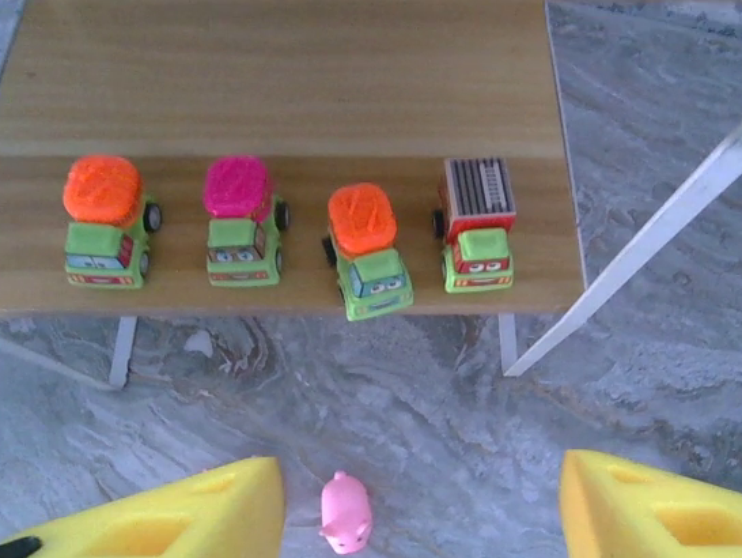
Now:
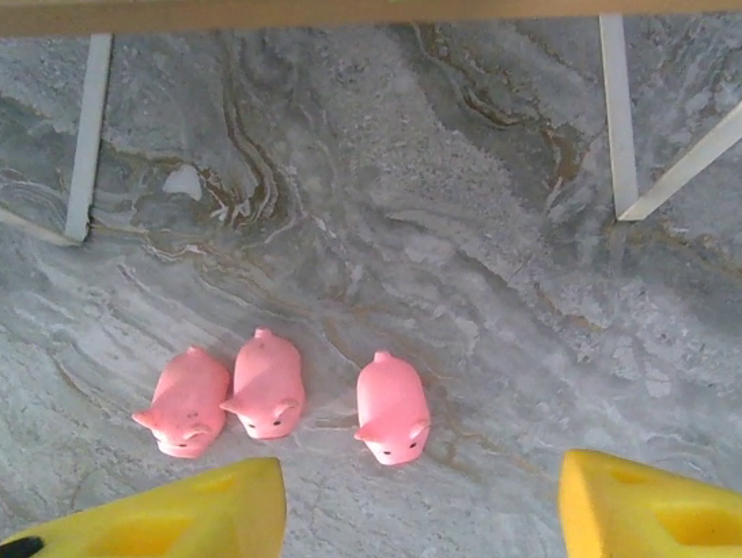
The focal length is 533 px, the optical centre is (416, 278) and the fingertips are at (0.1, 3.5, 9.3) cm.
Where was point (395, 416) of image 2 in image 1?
[348, 518]
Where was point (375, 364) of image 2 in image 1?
[335, 480]
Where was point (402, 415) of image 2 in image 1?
[353, 517]
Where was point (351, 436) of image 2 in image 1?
[316, 533]
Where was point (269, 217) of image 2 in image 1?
[261, 370]
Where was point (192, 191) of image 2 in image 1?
[205, 350]
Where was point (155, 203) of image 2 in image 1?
[178, 358]
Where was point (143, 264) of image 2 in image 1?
[166, 404]
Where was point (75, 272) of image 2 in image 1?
[114, 410]
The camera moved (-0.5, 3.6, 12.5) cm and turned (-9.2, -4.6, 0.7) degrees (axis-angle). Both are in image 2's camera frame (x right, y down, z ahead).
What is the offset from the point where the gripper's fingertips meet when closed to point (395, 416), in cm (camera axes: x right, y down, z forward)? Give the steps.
Same point in image 1: (348, 518)
Lens distortion: small
With the camera's turn undone = (348, 518) rotated by (9.2, 4.6, -0.7) degrees = (396, 421)
Parallax in y = 421 - 416 = 5 px, too small to triangulate
Depth by eye ≈ 22.5 cm
Right of the camera = (x - centre x) * depth / focal length = (395 - 416) * 22.5 / 533 = -0.9 cm
Down from the camera = (y - centre y) * depth / focal length = (416 - 278) * 22.5 / 533 = 5.8 cm
Offset = (right, down, depth) - fingertips = (-0.9, 5.8, 22.5) - (0.1, 3.5, 9.3) = (-1.0, 2.3, 13.2) cm
Between the fingers? no
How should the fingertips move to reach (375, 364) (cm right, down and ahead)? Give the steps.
Same point in image 1: (335, 480)
Lens distortion: small, but there's too little parallax to triangulate reliably
Depth by eye ≈ 23.4 cm
Right of the camera = (x - centre x) * depth / focal length = (375 - 416) * 23.4 / 533 = -1.8 cm
Down from the camera = (y - centre y) * depth / focal length = (364 - 278) * 23.4 / 533 = 3.8 cm
Offset = (right, down, depth) - fingertips = (-1.8, 3.8, 23.4) - (0.1, 3.5, 9.3) = (-1.9, 0.3, 14.1) cm
Between the fingers? no
